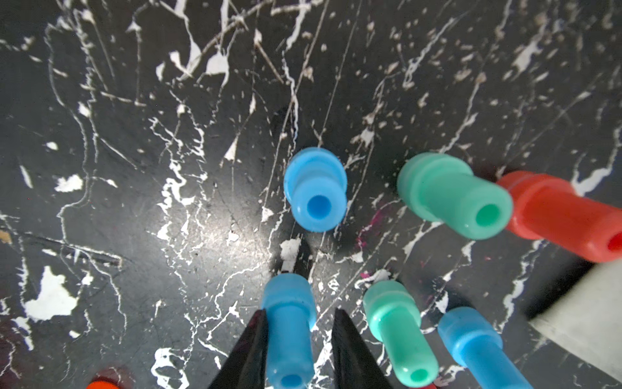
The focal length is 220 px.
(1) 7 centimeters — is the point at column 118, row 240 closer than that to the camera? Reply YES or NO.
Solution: NO
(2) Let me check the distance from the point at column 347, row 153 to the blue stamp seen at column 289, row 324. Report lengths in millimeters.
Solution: 73 millimeters
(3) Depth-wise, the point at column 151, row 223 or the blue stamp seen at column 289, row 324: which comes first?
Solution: the blue stamp seen at column 289, row 324
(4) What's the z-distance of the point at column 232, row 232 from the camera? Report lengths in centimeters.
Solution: 11.3 centimeters
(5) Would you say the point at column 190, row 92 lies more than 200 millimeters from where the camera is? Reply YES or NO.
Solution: NO
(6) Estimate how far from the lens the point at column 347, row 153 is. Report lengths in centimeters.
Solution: 10.0 centimeters
